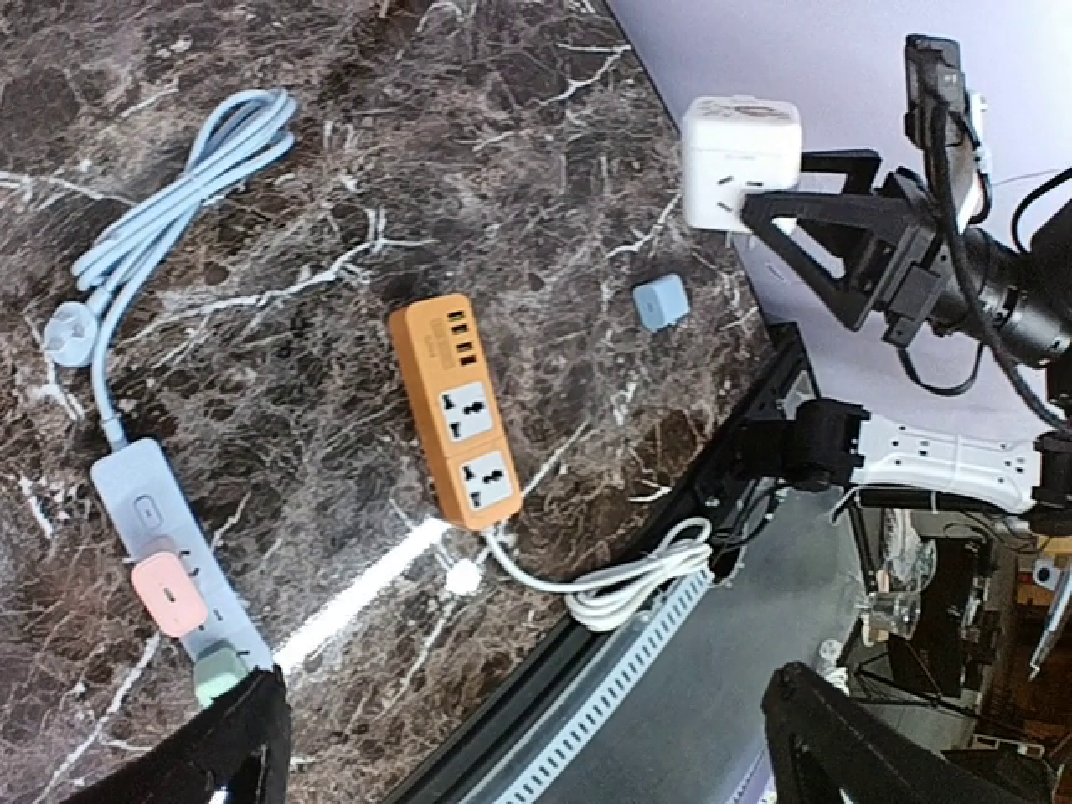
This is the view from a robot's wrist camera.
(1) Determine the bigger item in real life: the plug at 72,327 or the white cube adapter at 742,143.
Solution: white cube adapter
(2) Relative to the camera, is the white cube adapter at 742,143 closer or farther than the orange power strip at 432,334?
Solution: closer
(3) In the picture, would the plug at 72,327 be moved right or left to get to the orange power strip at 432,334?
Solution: right
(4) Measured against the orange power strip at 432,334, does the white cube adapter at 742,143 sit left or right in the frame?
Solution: right
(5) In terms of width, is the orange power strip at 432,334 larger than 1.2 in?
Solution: Yep.
